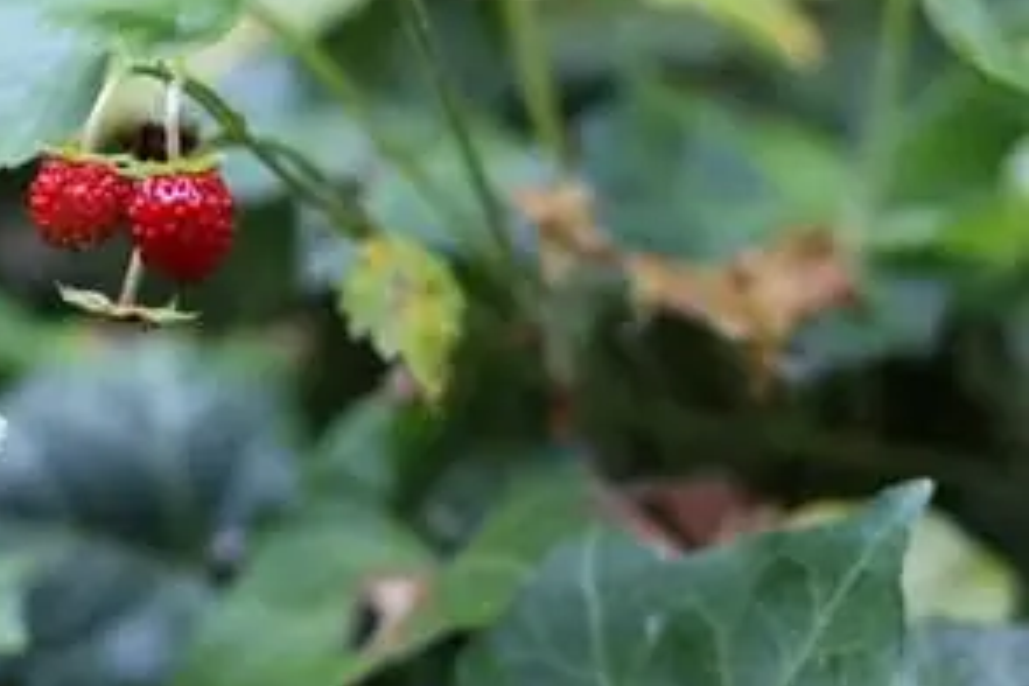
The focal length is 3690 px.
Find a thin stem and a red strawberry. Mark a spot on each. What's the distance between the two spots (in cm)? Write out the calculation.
Thin stem: at (446, 89), depth ≈ 40.4 cm
Red strawberry: at (183, 222), depth ≈ 36.8 cm
Offset in the image plane ≈ 3.2 cm
Depth offset = 40.4 - 36.8 = 3.6 cm
Total distance = √(offset in the image plane² + depth offset²) = √(3.2² + 3.6²) = 4.8 cm
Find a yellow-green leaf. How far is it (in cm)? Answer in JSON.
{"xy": [407, 309], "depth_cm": 40.9}
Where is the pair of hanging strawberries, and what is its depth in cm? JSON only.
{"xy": [138, 204], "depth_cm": 36.8}
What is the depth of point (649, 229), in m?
0.494
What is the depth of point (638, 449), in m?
0.479
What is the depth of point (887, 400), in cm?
49.6
